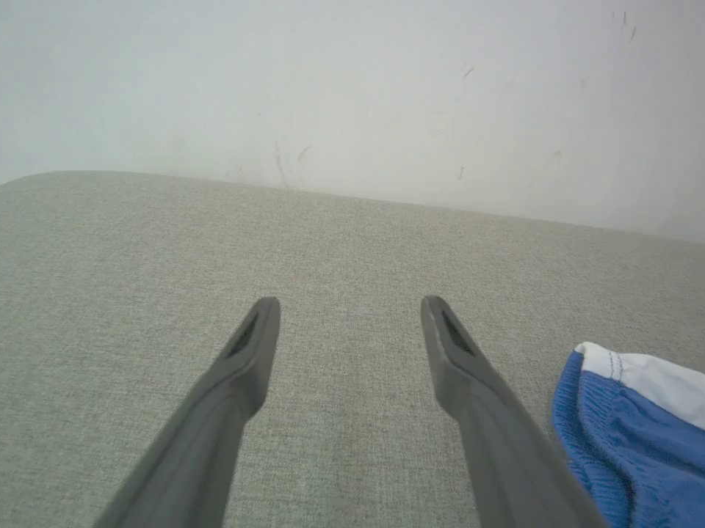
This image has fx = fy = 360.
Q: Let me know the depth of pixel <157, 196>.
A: 38.4 cm
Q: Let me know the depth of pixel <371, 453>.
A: 17.1 cm
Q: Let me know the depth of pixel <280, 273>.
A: 28.4 cm
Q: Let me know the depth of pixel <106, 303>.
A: 25.6 cm
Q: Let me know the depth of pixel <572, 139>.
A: 49.2 cm
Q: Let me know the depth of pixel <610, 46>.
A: 41.7 cm
